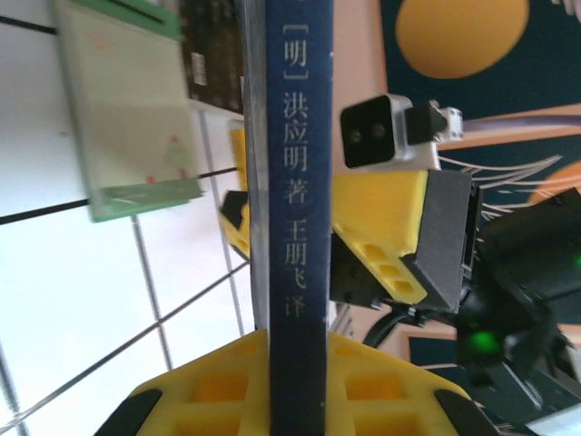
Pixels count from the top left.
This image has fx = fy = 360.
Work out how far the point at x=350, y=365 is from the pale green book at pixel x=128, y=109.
22.6 centimeters.

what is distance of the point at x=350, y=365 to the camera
7.2 centimeters.

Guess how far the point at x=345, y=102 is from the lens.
62.2 centimeters.

